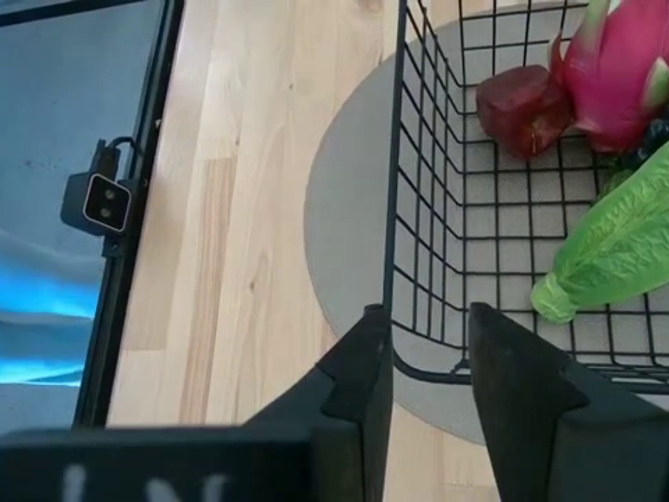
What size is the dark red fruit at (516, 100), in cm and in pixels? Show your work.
True size ≈ 6.6 cm
Opposite edges: (494, 76), (554, 141)
Apparent size = √((554 - 494)² + (141 - 76)²) = 88 px
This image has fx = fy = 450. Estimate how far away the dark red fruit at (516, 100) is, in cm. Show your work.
Depth = focal length × true size / apparent size = 450 × 6.6 / 88 = 33.8 cm
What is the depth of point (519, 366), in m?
0.073
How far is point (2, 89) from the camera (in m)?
1.809
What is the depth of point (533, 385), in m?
0.068
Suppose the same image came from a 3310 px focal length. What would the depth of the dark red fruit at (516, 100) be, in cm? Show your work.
Depth = focal length × true size / apparent size = 3310 × 6.6 / 88 = 248.2 cm
